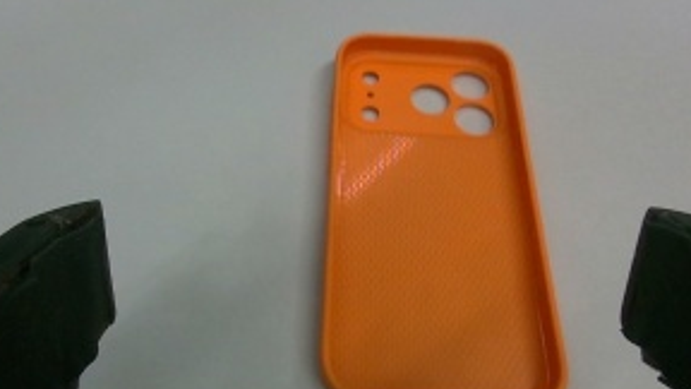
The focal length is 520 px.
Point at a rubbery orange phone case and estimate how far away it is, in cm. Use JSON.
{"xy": [440, 318], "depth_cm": 17.2}
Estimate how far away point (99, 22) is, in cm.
24.4
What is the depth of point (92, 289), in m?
0.075
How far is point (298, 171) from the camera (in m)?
0.203
